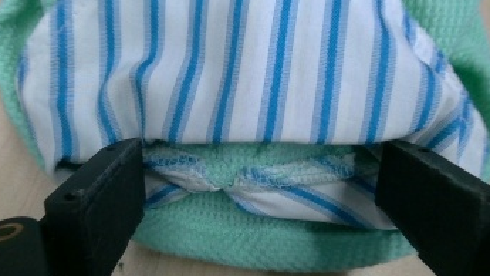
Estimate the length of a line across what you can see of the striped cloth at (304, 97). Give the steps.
True size ≈ 12.6 cm
Opposite edges: (20, 97), (467, 97)
Size in the image = 467 - 20 = 447 px
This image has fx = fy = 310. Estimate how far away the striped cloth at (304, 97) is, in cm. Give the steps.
Distance = focal length × true size / size in the image = 310 × 12.6 / 447 = 8.7 cm
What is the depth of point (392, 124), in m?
0.081
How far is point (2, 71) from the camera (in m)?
0.096
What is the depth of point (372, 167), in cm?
9.0
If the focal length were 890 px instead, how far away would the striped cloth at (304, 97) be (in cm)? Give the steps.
Distance = focal length × true size / size in the image = 890 × 12.6 / 447 = 25.1 cm
